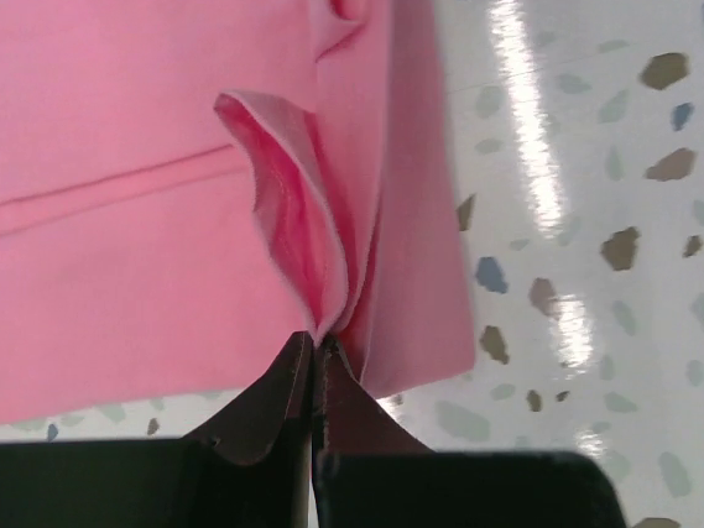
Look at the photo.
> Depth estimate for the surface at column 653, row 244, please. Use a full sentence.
As far as I can tell, the surface at column 653, row 244 is 21.0 cm from the camera.
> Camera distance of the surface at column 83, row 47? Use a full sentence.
The distance between the camera and the surface at column 83, row 47 comes out to 24.8 cm.
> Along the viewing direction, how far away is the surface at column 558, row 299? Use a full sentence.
The depth of the surface at column 558, row 299 is 21.8 cm.
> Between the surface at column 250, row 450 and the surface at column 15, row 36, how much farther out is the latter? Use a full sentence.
With the surface at column 250, row 450 set to zero depth, the surface at column 15, row 36 sits at 18.6 cm.
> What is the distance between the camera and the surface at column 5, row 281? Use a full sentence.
The distance between the lens and the surface at column 5, row 281 is 26.3 cm.
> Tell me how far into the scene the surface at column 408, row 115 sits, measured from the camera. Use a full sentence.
The scene depth at the surface at column 408, row 115 is 21.8 cm.
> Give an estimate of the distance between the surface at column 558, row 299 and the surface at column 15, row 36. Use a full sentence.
The 3D distance between the surface at column 558, row 299 and the surface at column 15, row 36 comes to 30.9 cm.
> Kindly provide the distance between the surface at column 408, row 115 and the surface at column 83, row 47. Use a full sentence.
The actual distance between the surface at column 408, row 115 and the surface at column 83, row 47 is close to 17.5 cm.
